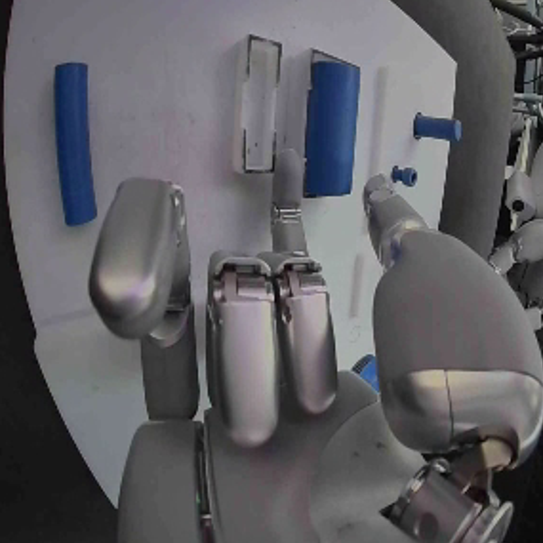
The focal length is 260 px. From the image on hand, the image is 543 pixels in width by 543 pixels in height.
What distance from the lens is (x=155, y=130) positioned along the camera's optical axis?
0.110 metres

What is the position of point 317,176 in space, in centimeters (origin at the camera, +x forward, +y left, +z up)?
(13.2, -2.4, 4.1)

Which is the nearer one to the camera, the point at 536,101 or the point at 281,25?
the point at 281,25

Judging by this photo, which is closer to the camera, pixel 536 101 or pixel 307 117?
pixel 307 117

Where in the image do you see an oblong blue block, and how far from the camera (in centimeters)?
(332, 122), 12.1 centimeters

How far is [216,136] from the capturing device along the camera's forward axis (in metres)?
0.125

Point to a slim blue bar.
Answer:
(73, 141)

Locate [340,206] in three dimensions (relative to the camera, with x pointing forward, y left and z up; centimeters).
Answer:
(18.0, -5.0, 3.8)

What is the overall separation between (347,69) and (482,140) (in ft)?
1.299

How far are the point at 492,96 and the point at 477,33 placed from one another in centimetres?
12.9

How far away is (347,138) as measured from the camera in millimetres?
126

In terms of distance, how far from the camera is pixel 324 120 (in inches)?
4.76

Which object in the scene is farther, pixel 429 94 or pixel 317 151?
pixel 429 94

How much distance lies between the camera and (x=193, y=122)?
0.385 feet

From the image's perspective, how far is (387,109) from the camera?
16.7 cm

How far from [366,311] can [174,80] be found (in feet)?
0.706

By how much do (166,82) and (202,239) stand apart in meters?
0.066

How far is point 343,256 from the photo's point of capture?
198mm

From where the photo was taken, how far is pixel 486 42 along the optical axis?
0.250 meters
